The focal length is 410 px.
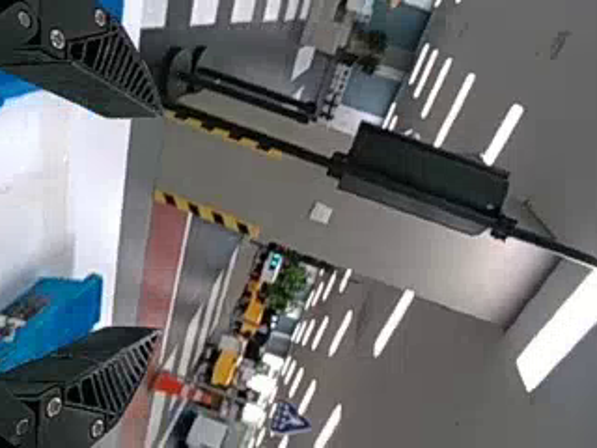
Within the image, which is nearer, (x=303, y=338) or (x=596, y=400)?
(x=596, y=400)

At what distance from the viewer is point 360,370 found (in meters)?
5.921

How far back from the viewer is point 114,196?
0.741 metres

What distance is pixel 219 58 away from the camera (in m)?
3.151

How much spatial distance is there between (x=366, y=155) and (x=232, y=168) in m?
1.170

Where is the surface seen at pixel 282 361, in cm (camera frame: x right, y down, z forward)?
(-43.5, 377.4, 1111.3)

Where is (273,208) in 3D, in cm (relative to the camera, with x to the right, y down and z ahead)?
(-17.0, -10.8, 274.5)

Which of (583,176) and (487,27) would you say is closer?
(583,176)

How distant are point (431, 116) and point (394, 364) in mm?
4594

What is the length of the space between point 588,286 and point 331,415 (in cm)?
498.1

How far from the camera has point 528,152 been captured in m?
3.482

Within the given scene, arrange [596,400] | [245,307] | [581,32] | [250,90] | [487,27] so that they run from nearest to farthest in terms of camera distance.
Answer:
[596,400] → [250,90] → [581,32] → [487,27] → [245,307]

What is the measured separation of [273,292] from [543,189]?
27.262ft

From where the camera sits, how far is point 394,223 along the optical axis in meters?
2.637

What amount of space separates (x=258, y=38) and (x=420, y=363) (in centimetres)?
363.5

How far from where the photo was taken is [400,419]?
402.0 centimetres

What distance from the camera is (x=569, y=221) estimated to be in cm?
260.5

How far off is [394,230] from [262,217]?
89.9 cm

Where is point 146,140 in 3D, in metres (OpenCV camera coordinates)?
(-0.925, -0.507, 2.464)

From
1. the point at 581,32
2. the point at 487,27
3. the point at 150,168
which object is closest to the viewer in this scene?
the point at 150,168

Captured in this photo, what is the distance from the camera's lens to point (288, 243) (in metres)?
2.855

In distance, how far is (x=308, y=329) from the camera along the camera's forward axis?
36.492 ft

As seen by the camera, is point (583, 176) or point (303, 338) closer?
point (583, 176)
